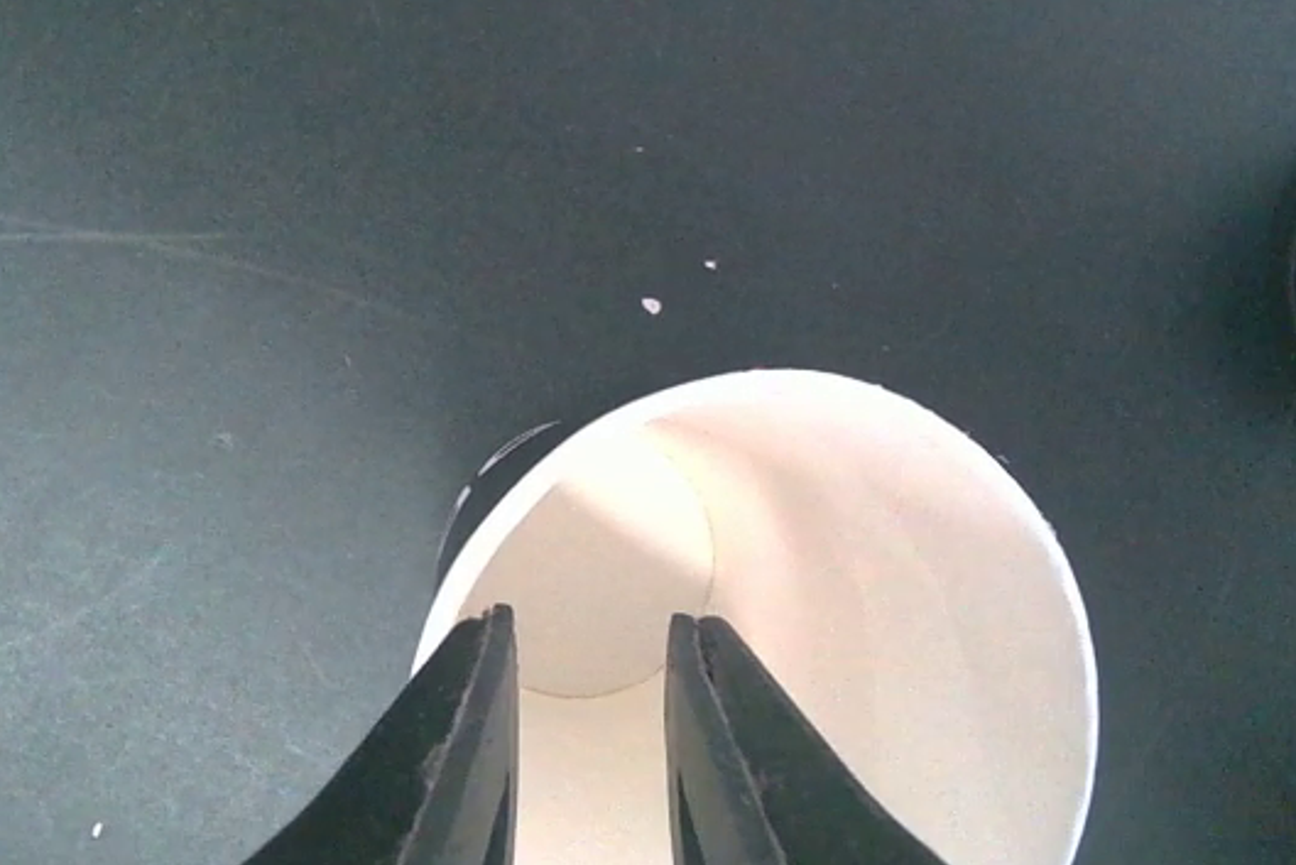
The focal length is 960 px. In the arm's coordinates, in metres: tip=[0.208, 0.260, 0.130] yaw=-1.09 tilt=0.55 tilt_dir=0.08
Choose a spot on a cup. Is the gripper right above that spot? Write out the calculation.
Cup: pixel (932, 630)
Going straight down, the gripper lands at: (465, 508)
Gap right in the picture: about 0.060 m
Gap up in the picture: about -0.009 m
Picture right, in the arm's axes = (cos(yaw), sin(yaw)) = (cos(-1.09), sin(-1.09)) = (0.462, -0.887)
Picture up, in the arm's axes = (-sin(yaw), cos(yaw)) = (0.887, 0.462)
Move = gap right * picture right + gap up * picture up = 0.060 * (0.462, -0.887) + (-0.009) * (0.887, 0.462) = (0.020, -0.057) m
Goal = tip + move = (0.208, 0.260) + (0.020, -0.057) = (0.228, 0.203) m
Distance to move = sqrt(0.020^2 + (-0.057)^2) = 0.060 m
Lined up (within 0.02 m)? 0.060 >= 0.02, so no
